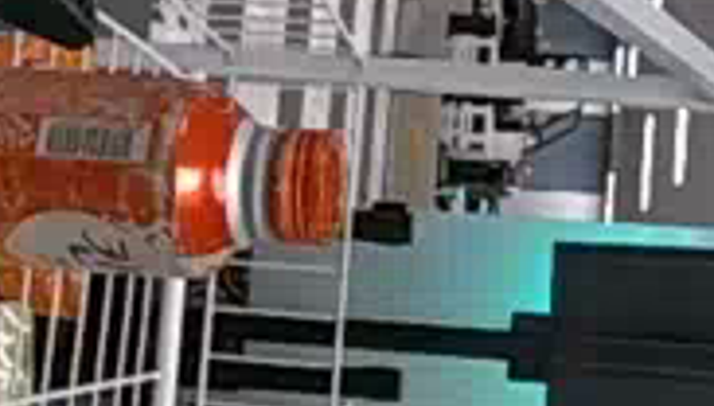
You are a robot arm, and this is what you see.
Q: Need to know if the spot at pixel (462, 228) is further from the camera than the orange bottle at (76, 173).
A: Yes.
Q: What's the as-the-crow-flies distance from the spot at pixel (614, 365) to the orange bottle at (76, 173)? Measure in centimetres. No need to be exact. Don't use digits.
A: One hundred nineteen centimetres.
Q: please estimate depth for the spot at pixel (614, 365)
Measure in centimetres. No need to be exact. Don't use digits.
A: One hundred thirty-one centimetres.
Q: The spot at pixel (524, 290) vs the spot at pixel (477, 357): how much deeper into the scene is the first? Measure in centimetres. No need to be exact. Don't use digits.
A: Eighty-seven centimetres.
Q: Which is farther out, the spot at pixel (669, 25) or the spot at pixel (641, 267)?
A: The spot at pixel (641, 267).
